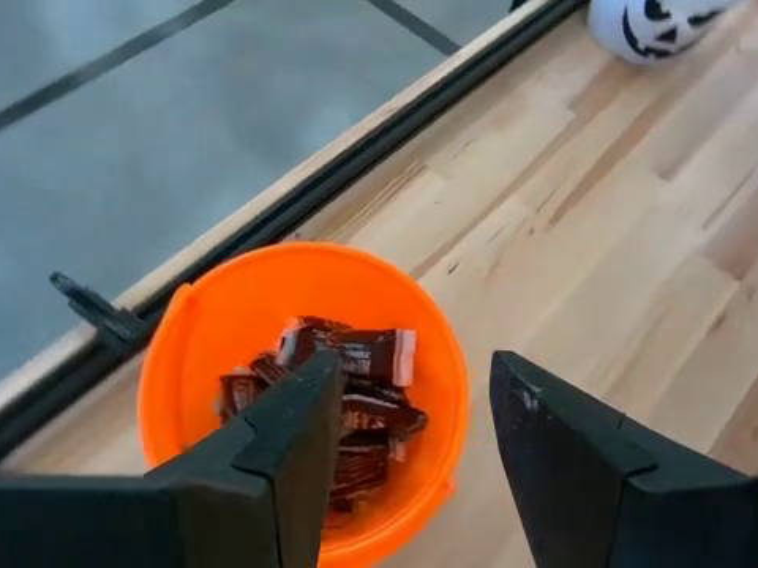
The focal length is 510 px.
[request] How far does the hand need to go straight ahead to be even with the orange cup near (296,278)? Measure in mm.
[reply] 165 mm more.
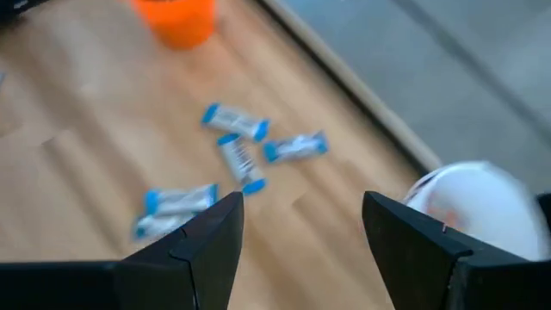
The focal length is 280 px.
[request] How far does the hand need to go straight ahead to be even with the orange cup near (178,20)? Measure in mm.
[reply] 337 mm more.
